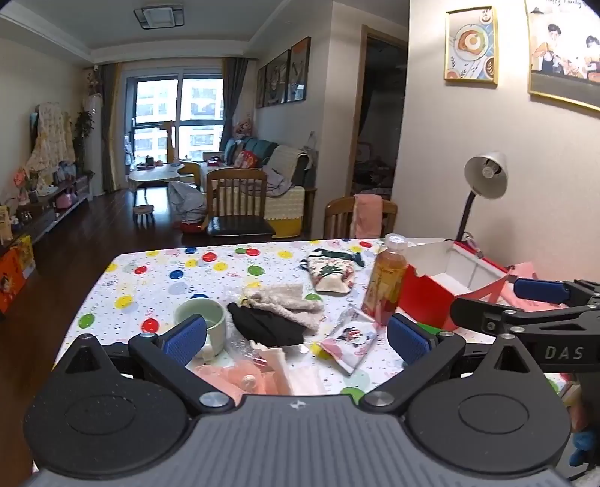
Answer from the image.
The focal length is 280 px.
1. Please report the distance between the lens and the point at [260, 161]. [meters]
3.12m
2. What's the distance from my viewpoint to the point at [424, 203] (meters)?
1.27m
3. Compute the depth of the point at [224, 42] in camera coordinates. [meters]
3.30m
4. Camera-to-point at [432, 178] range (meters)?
1.20m
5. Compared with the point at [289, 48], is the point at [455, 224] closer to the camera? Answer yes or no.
Yes
